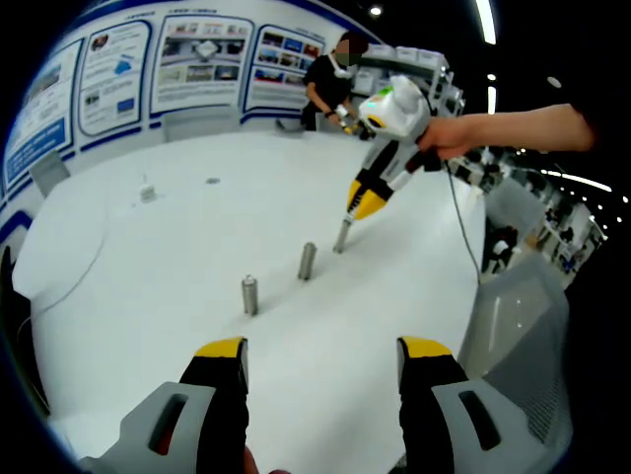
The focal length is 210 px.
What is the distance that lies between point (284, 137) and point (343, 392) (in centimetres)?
107.3

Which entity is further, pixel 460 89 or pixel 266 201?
pixel 460 89

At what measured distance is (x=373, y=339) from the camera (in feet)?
0.739

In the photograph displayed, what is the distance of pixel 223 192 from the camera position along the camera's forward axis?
16.50 inches

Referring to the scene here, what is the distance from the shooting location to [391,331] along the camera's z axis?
238mm

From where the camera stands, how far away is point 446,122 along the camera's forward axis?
215mm

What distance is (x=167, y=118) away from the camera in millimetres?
639

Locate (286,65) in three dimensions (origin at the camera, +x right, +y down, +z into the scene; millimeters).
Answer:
(-376, -2008, 1741)

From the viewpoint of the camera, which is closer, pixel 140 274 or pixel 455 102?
pixel 140 274

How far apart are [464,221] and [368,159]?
0.546m

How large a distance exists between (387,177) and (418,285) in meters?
0.182

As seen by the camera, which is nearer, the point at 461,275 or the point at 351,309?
the point at 351,309

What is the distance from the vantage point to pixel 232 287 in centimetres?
24.2

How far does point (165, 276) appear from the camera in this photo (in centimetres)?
22.3

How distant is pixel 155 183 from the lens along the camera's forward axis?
1.314 ft

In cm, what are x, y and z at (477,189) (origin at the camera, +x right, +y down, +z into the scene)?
(88.3, -29.4, 89.7)

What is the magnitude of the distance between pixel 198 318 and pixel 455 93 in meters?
3.845
